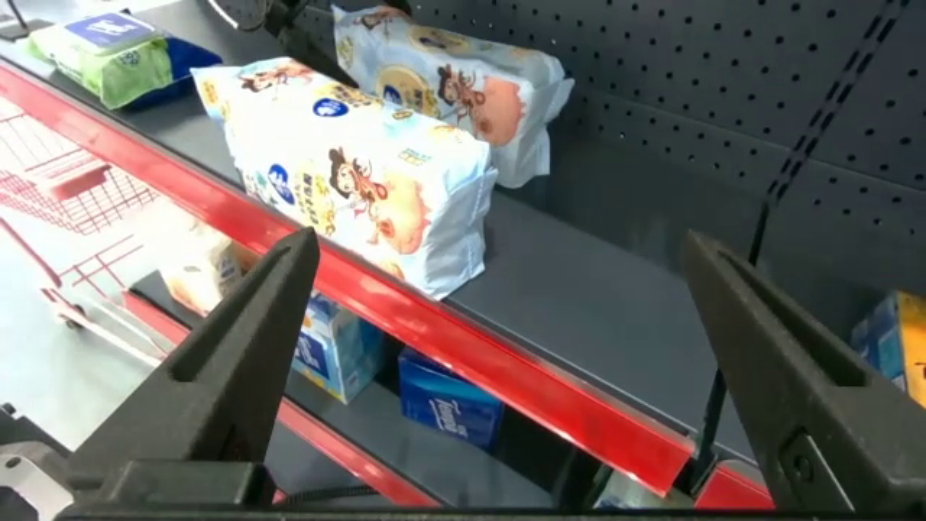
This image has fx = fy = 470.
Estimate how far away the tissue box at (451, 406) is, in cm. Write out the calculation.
True span ≈ 14.9 cm
Edges: (400, 378), (496, 431)
Apparent span = √((496 − 400)² + (431 − 378)²) = 110 px
Depth = focal length × true span ÷ apparent span = 470 × 14.9 ÷ 110 = 63.7 cm
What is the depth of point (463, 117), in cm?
41.1
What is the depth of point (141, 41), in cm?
51.1
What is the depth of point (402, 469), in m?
0.67
